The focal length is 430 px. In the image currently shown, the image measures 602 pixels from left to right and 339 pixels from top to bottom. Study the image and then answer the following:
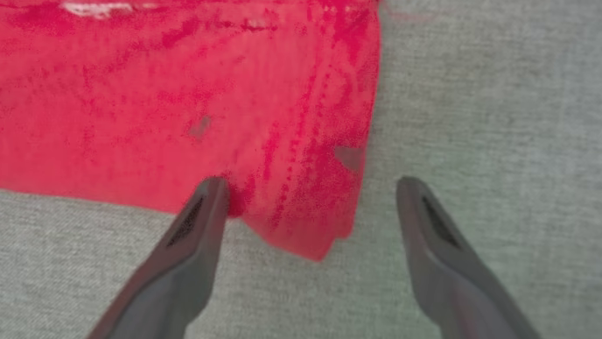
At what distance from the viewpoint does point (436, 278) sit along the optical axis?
8.2 centimetres

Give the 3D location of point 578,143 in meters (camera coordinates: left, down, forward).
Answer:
(-0.078, -0.007, 0.119)

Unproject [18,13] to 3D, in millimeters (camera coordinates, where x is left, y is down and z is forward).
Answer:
(85, -47, 127)

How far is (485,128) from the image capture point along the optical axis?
0.396ft

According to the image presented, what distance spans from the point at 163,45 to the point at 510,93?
10.0cm

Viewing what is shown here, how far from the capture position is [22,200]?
13.6 centimetres

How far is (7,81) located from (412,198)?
4.79 inches

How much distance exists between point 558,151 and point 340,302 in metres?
0.076

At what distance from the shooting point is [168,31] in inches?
4.86

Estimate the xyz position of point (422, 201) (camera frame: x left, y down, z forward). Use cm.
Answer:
(-2.7, 0.7, 9.7)

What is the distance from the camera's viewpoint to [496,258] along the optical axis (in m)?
0.124

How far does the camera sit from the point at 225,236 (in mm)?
130

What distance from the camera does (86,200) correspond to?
0.439 feet

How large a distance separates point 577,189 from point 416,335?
6.3 centimetres

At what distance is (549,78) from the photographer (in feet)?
0.389

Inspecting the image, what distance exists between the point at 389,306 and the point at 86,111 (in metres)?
0.108

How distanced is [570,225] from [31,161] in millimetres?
162

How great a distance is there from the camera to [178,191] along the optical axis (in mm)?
127
